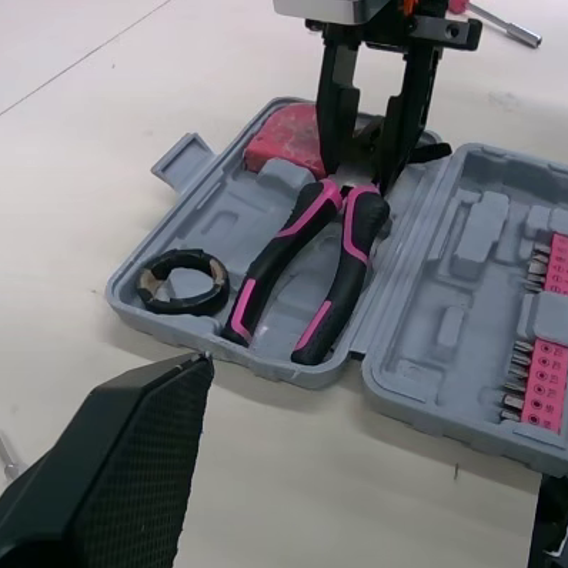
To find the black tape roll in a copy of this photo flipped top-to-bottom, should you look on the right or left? left
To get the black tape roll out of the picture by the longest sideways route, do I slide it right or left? right
